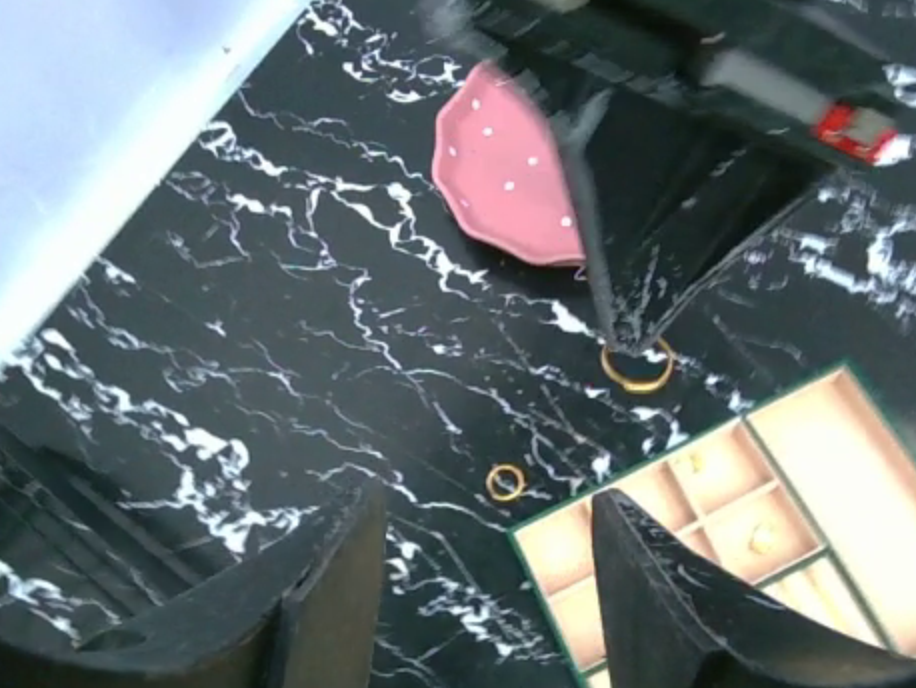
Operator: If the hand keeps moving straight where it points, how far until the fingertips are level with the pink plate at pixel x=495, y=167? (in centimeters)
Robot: Around 39.6 cm.
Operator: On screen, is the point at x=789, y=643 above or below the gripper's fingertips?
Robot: Below.
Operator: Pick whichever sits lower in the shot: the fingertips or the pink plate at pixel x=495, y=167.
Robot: The fingertips.
